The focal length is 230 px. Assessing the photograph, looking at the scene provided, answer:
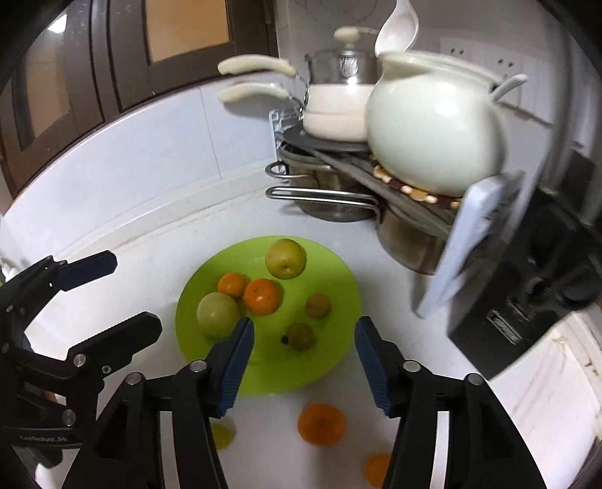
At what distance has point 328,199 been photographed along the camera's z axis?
314 millimetres

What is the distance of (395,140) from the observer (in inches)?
6.81

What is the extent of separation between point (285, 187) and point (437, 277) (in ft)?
0.80

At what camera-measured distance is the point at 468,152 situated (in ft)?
0.44

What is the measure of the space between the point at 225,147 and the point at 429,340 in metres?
0.48

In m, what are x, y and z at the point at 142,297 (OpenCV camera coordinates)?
(-0.255, 0.062, 0.297)

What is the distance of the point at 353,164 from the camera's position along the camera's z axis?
0.26 meters

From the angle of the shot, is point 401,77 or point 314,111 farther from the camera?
point 314,111

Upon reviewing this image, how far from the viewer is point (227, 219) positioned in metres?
0.42

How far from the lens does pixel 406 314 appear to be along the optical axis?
0.25 metres

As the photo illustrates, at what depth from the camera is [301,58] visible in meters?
0.34

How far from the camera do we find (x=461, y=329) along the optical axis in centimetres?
20.0

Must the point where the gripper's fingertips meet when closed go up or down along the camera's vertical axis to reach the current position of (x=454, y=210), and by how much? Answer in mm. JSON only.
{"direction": "up", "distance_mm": 80}

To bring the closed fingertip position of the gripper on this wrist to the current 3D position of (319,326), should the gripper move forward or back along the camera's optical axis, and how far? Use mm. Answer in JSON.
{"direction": "forward", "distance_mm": 114}

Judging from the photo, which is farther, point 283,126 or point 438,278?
point 283,126

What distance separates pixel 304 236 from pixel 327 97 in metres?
0.22

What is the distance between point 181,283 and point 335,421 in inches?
11.08

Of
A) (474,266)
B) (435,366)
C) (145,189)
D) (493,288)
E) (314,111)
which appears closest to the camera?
(493,288)

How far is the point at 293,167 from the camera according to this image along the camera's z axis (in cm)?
34.5

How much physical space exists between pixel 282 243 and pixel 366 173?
5.04 inches

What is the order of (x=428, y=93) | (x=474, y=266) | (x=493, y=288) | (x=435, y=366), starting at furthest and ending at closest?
(x=474, y=266) > (x=435, y=366) > (x=493, y=288) > (x=428, y=93)

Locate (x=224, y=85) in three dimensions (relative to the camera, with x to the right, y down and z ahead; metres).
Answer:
(-0.150, -0.324, 0.327)

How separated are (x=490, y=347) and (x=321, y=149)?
0.32 m

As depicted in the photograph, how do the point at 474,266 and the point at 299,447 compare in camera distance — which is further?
the point at 474,266

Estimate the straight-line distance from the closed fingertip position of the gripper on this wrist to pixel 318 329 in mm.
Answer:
120

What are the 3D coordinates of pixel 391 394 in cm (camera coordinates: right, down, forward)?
(2.9, 4.5, 6.4)

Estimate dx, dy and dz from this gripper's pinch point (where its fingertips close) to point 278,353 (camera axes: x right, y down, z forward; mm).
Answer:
(-28, 63, 97)
